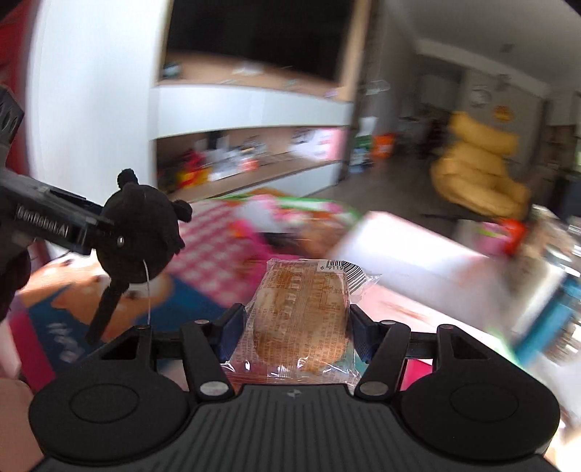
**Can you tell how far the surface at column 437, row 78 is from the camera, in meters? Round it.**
Estimated at 4.26 m.

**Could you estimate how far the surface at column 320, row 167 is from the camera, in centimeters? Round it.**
It's about 201 cm away.

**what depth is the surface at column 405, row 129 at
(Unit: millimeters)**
The surface at column 405, row 129 sits about 4579 mm away.

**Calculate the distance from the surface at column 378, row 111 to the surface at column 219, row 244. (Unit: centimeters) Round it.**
I'd say 399 cm.

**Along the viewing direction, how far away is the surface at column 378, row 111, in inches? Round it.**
It's 140 in away.

